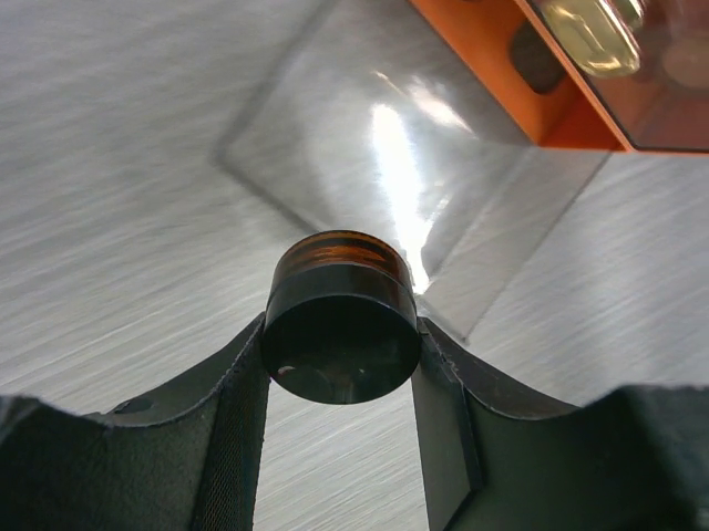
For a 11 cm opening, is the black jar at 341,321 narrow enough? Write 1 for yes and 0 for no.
1
